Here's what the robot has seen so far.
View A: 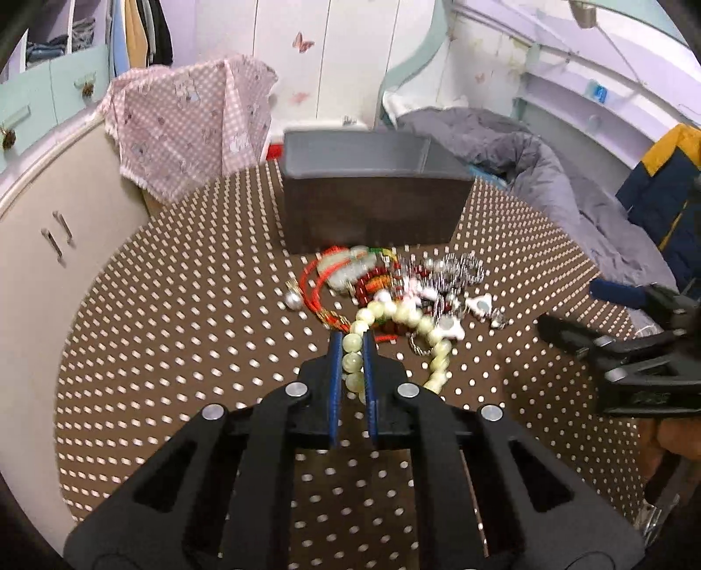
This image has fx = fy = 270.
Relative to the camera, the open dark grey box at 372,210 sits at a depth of 190 mm.
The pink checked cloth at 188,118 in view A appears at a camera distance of 666 mm.
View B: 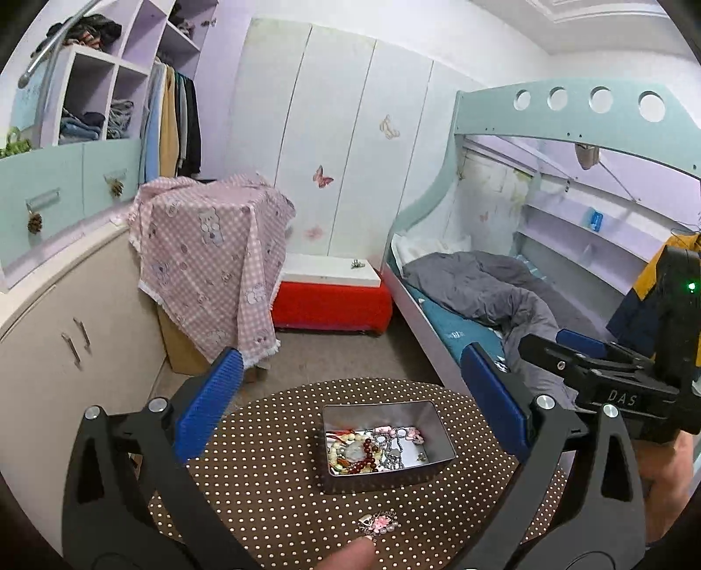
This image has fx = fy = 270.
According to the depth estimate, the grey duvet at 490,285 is 1277 mm from the camera.
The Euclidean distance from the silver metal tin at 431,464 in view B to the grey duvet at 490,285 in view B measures 1239 mm.
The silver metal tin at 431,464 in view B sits 222 mm from the camera.
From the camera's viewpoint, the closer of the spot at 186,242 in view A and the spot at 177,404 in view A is the spot at 177,404 in view A.
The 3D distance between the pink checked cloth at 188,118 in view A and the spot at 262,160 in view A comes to 512 mm.
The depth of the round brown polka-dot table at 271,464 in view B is 249 mm.
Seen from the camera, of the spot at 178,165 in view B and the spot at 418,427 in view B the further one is the spot at 178,165 in view B.
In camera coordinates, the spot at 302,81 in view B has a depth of 1247 mm.
